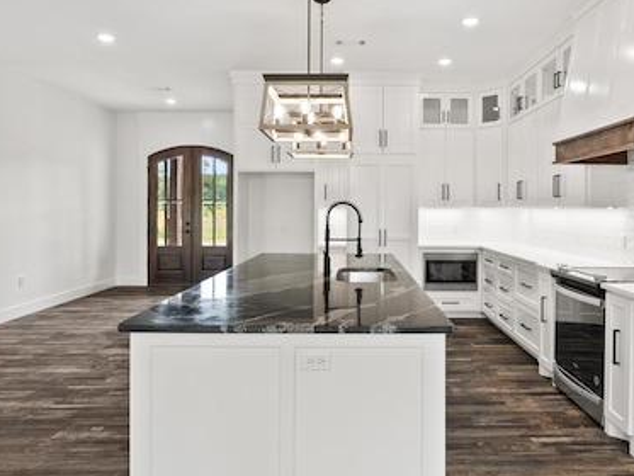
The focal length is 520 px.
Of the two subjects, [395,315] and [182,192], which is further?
[182,192]

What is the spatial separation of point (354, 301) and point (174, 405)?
2.77 feet

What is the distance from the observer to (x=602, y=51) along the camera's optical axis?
3.24m

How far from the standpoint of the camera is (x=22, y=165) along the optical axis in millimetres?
6549

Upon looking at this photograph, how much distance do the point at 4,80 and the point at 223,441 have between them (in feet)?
18.9

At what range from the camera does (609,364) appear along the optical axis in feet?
9.55

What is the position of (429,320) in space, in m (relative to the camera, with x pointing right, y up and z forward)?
(0.44, -0.32, 1.97)

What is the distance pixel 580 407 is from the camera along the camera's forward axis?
3.37 metres

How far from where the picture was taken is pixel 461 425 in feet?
10.5

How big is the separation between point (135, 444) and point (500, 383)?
2.85 metres

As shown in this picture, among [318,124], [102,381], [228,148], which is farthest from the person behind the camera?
[228,148]

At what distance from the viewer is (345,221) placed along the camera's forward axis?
6044 millimetres

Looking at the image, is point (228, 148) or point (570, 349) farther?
point (228, 148)

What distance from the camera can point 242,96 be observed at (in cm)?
597

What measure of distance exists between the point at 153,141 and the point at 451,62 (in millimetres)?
5431

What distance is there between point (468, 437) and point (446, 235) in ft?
13.1

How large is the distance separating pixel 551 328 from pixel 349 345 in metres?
2.52

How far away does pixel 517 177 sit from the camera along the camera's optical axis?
550 cm

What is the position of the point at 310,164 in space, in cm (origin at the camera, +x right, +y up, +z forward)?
(-6, 87, 602)

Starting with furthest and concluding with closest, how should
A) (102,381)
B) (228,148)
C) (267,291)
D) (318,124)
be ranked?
(228,148)
(102,381)
(318,124)
(267,291)

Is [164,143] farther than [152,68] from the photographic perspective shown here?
Yes

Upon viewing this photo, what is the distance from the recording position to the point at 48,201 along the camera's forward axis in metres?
7.10

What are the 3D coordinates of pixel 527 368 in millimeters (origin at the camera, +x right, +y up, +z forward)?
(1798, -1102, 4280)
